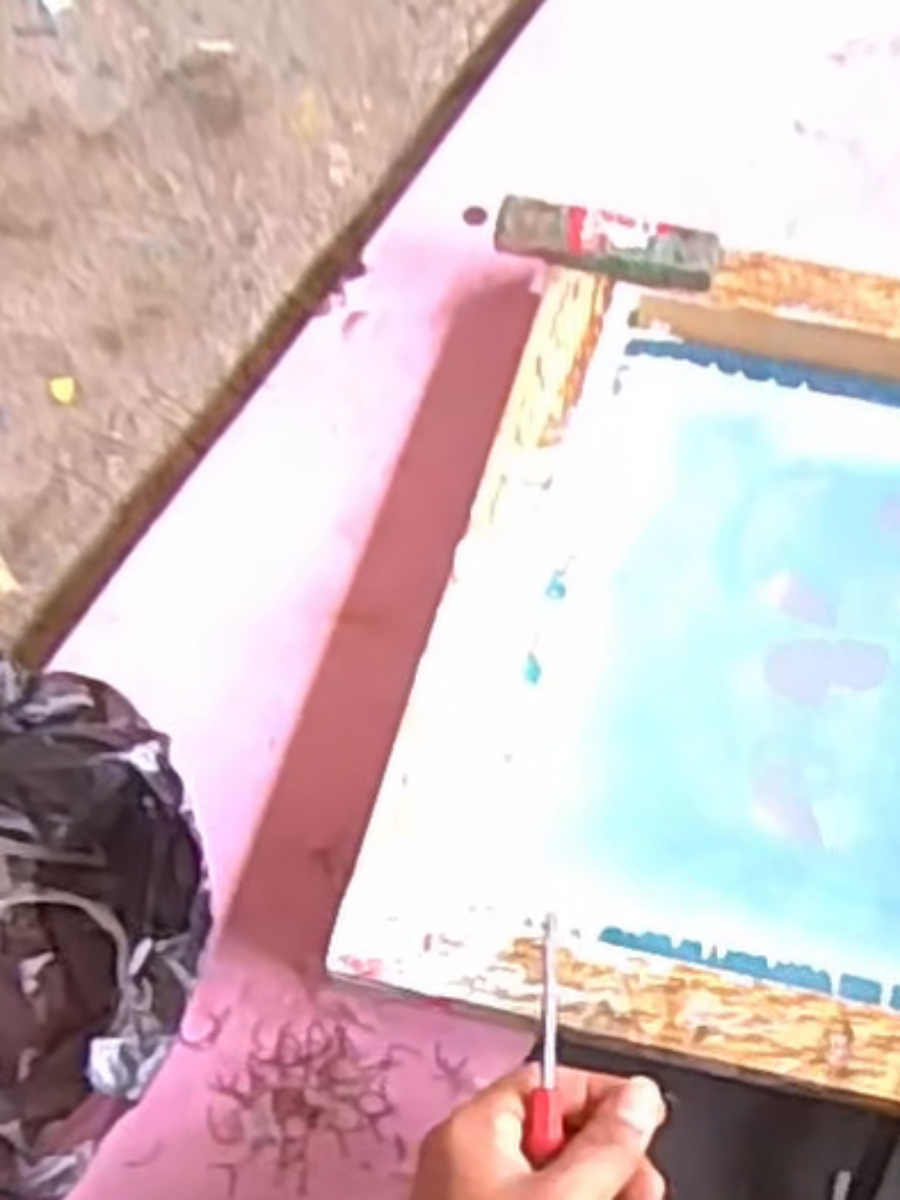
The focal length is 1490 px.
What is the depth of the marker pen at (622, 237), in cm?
71.1
